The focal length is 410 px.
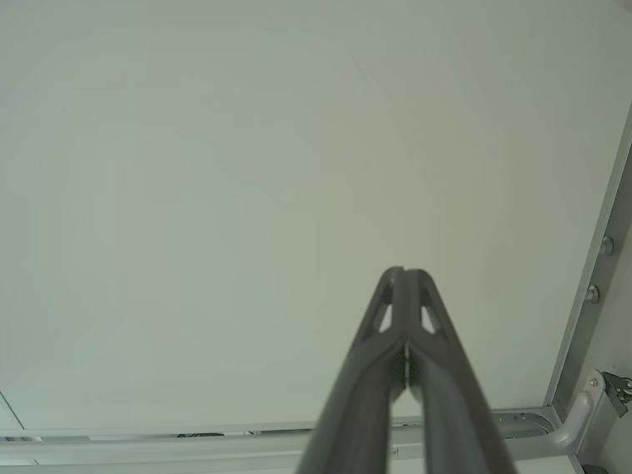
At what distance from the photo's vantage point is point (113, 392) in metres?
0.877

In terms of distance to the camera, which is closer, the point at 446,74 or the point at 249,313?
the point at 446,74

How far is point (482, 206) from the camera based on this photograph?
2.070 ft

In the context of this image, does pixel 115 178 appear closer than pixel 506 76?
No

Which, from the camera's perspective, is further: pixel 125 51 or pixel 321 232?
pixel 321 232

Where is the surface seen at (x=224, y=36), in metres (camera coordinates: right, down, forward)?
(-0.116, -0.261, 0.563)

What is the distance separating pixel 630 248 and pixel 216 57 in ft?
2.411

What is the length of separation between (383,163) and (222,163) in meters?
0.238

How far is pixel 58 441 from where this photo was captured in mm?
942

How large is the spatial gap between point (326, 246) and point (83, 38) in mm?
429

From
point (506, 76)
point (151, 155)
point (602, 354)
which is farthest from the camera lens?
point (602, 354)

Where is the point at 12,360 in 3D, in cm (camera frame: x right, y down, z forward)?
(-55.9, 23.2, 84.6)

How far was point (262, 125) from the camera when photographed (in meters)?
0.609

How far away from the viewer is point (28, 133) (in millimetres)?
639

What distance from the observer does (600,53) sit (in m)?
0.507

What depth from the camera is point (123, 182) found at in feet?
2.175

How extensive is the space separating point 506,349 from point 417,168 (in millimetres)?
431

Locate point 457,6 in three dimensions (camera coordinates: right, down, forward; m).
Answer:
(0.182, -0.302, 0.510)

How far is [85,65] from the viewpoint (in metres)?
0.592

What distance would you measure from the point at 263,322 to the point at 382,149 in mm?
382

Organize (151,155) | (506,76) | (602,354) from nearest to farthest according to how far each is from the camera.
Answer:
(506,76) → (151,155) → (602,354)

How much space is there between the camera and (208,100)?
1.966 feet

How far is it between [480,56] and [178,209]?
500 mm
